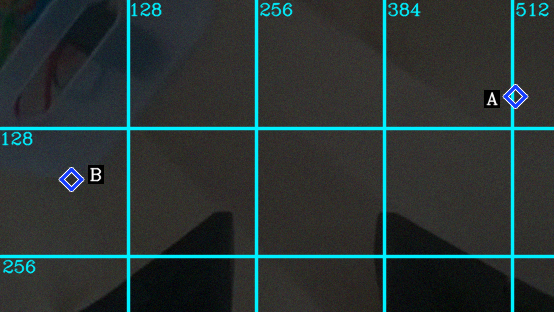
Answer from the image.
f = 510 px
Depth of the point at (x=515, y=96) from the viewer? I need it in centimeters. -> 18.6 centimetres
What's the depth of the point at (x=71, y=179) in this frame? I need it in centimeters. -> 25.7 centimetres
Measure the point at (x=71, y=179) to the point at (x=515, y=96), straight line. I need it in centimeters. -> 20.6 centimetres
